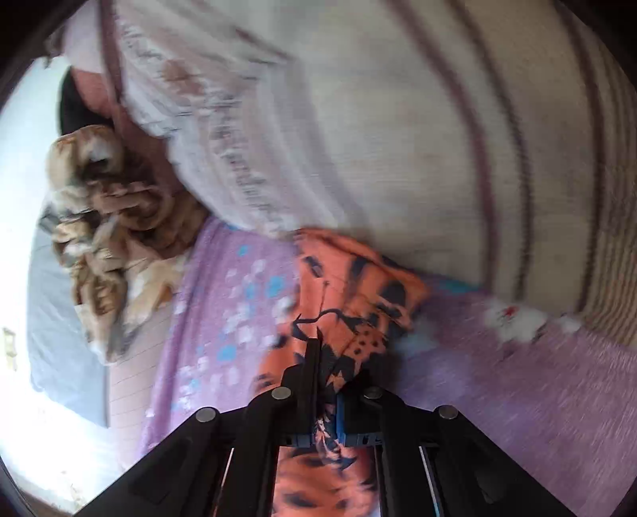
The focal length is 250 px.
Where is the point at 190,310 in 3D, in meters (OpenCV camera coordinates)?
(-0.215, 0.049, 0.355)

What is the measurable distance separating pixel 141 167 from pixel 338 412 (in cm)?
38.8

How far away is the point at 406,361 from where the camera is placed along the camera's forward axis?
4.57 inches

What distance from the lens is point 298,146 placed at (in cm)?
11.1

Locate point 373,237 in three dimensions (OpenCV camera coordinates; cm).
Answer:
(2.7, -2.3, 12.9)

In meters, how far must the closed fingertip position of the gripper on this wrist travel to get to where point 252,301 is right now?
0.167

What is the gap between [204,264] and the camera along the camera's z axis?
0.365 metres

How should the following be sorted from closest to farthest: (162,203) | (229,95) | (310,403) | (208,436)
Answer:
(208,436) < (310,403) < (229,95) < (162,203)

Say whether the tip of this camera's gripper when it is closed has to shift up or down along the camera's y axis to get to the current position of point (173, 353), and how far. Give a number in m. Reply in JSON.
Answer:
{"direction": "down", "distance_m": 0.088}

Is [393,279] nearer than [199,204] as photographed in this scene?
Yes

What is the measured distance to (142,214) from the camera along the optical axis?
28.8cm

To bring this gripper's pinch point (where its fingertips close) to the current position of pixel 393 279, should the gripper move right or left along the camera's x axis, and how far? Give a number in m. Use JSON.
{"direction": "right", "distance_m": 0.031}

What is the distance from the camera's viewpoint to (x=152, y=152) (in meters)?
0.268

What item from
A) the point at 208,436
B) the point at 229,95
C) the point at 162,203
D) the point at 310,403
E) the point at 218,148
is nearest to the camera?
the point at 208,436

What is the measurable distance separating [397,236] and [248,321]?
20.4 centimetres

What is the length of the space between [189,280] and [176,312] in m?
0.063

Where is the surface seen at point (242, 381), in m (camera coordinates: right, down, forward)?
(-0.086, 0.109, 0.237)

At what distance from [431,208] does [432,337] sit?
61 mm

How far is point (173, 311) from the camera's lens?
0.362 m

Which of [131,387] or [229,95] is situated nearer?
[229,95]

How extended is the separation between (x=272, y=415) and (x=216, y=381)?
0.283 m

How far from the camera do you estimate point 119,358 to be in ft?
1.115

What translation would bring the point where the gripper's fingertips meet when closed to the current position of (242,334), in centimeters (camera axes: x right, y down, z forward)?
(-9.5, 2.6, 14.0)

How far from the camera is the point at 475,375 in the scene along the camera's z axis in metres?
0.086

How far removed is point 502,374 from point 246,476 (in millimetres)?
100

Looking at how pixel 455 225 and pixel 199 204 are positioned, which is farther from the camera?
pixel 199 204

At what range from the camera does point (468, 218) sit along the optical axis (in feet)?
0.259
